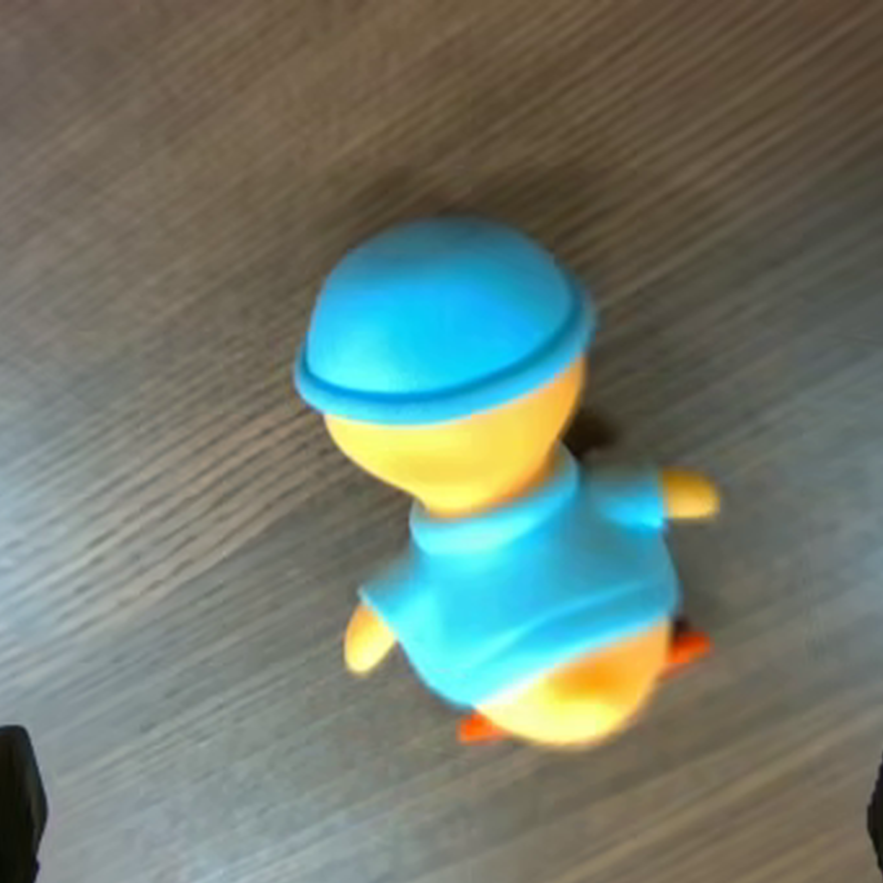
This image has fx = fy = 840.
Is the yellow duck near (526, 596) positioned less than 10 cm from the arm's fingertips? yep
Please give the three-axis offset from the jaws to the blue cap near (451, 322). left: 0.2 cm / up: 3.5 cm / forward: 6.3 cm
